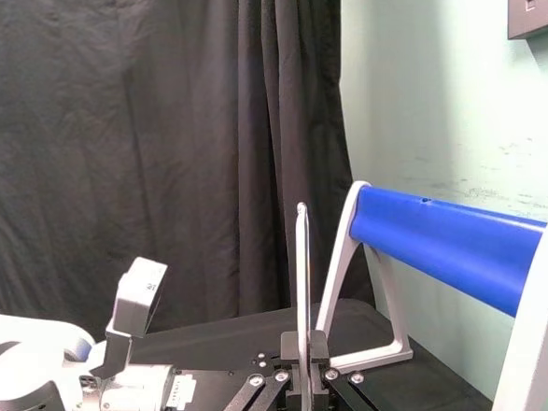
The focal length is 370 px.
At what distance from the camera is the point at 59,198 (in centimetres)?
122.7

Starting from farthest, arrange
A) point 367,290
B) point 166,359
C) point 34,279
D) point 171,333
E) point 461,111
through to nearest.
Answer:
point 34,279 → point 367,290 → point 461,111 → point 171,333 → point 166,359

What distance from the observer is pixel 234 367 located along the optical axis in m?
0.565

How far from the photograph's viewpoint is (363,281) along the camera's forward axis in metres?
1.093

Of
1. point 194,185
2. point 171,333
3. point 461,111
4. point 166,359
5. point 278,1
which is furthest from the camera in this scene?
point 194,185

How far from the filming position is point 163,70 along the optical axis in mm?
1138

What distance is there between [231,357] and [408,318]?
693 mm

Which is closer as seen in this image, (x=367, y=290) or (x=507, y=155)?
(x=507, y=155)

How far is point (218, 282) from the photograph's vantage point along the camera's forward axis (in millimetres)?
1151

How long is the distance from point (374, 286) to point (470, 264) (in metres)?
0.850

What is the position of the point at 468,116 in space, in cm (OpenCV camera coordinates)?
(41.3, -19.0, 77.2)

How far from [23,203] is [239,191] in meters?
0.765

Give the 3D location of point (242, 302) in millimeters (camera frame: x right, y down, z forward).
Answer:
(-94, 286, 1086)

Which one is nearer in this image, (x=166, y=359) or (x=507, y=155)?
(x=166, y=359)

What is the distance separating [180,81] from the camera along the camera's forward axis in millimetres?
1139

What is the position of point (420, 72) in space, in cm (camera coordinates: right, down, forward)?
(36.1, -32.8, 89.9)

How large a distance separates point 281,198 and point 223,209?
20.8 centimetres

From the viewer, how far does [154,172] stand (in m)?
1.191

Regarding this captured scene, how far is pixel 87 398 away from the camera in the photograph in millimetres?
307

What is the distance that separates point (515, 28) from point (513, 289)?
557mm

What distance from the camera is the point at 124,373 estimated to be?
1.067ft

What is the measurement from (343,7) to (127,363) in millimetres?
1276

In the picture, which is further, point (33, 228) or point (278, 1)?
point (33, 228)
